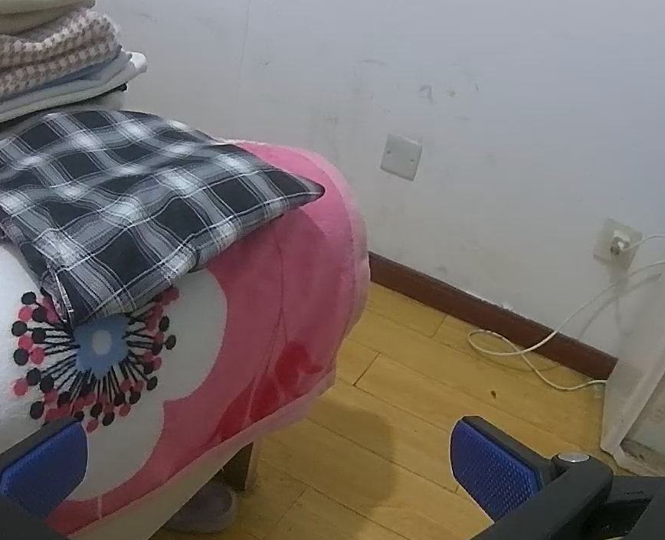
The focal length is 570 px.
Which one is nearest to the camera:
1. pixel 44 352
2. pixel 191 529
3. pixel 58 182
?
pixel 44 352

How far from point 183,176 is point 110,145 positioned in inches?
4.11

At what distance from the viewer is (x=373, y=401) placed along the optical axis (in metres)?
1.033

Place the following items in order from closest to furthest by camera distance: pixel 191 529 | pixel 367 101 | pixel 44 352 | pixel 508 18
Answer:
pixel 44 352 → pixel 191 529 → pixel 508 18 → pixel 367 101

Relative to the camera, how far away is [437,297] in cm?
132.4

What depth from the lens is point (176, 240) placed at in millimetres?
360

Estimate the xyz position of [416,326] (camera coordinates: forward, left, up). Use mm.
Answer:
(1271, -189, -126)

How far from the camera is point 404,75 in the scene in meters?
1.163

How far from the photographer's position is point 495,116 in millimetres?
1112

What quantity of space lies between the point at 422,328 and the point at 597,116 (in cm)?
59.7

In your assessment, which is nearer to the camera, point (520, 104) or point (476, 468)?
point (476, 468)

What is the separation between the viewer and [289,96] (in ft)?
4.272

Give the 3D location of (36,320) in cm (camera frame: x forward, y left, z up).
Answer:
(30.3, 17.4, -2.9)

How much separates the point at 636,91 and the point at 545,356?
2.047 ft

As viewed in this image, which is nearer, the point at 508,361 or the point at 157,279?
the point at 157,279

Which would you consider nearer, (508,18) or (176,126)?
(176,126)

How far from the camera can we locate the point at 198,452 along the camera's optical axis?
467 mm

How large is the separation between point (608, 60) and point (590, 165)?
0.218 m

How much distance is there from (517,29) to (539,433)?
0.791 m

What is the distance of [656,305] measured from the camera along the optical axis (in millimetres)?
1008

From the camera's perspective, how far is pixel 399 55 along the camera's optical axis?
3.773 ft

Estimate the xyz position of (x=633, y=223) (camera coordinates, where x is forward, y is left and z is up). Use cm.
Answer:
(106.1, -62.4, 9.9)

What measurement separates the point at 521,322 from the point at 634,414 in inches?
14.19
